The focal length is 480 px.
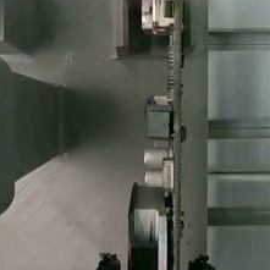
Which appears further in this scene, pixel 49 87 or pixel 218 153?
pixel 218 153

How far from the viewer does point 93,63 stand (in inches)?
8.29

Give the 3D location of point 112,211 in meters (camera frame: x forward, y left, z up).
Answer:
(0.215, 0.010, -0.034)

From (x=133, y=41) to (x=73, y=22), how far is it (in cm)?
4.3

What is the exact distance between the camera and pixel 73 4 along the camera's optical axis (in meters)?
0.209

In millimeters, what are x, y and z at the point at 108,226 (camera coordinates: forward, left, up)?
(215, 12, -41)

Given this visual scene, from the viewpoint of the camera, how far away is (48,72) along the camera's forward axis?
21.1 cm

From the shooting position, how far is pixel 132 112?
212mm

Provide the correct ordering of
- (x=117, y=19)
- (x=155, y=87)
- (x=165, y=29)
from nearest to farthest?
(x=165, y=29) → (x=117, y=19) → (x=155, y=87)

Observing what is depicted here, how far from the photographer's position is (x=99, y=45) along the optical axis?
0.690ft

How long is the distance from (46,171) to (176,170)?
8.9 cm

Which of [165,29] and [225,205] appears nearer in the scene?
[165,29]

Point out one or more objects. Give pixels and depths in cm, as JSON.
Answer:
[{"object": "gpu", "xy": [154, 221], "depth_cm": 14.4}]

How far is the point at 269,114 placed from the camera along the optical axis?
0.217 m

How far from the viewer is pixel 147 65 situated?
0.211 metres

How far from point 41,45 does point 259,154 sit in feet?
0.358

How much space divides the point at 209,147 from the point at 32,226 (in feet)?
0.286

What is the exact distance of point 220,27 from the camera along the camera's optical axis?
0.215 meters
